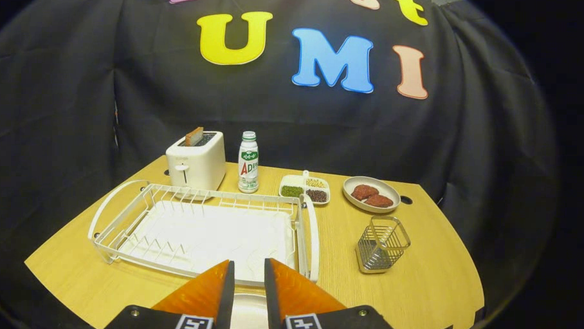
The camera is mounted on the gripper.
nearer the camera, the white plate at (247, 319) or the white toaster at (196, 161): The white plate.
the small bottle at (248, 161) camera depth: 56 cm.
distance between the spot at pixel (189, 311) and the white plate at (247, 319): 24 cm.
